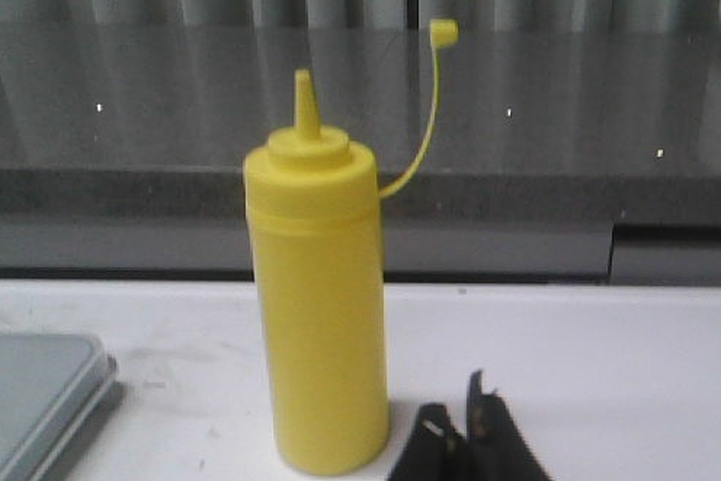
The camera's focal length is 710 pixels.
**Question:** Distance between end-effector fingertips and the bottle near (314, 196)? Tell me briefly.
**Answer:** 219 millimetres in a straight line.

